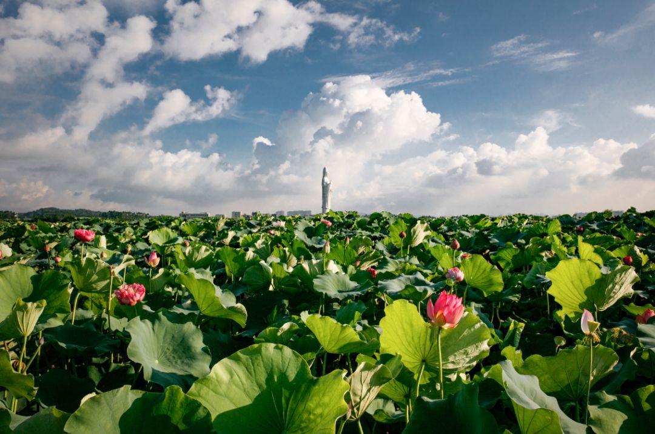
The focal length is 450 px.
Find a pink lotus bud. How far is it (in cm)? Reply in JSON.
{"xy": [445, 311], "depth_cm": 178.8}
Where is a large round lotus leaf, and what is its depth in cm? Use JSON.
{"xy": [424, 340], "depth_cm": 201.0}
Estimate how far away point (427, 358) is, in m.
2.053
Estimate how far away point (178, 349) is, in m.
2.316
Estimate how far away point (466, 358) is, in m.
2.029
